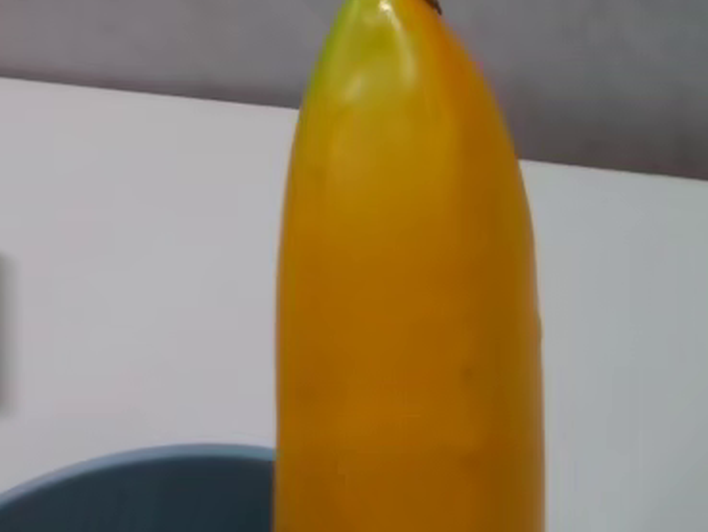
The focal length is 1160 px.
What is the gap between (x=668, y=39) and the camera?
52.0 cm

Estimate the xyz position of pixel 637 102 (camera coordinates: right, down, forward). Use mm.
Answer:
(133, -76, 547)

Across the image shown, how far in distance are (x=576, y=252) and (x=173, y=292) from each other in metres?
0.18

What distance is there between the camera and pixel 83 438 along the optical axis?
1.450 ft

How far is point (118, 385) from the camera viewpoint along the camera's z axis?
46.6 cm

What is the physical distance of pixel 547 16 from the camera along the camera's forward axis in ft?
1.78

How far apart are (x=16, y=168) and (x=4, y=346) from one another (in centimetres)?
17.7

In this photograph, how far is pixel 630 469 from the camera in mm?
388

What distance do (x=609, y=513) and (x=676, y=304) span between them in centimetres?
11.3

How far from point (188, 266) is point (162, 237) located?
0.03 metres

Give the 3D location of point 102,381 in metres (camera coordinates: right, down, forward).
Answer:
(-0.102, 0.047, 0.470)

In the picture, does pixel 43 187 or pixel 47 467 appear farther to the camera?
pixel 43 187

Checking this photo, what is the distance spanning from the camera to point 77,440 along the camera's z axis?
441 mm

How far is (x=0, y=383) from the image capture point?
18.89 inches

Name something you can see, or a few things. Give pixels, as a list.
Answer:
- banana (405, 369)

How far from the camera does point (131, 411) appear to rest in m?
0.45

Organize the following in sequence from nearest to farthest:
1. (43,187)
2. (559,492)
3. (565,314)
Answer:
(559,492)
(565,314)
(43,187)
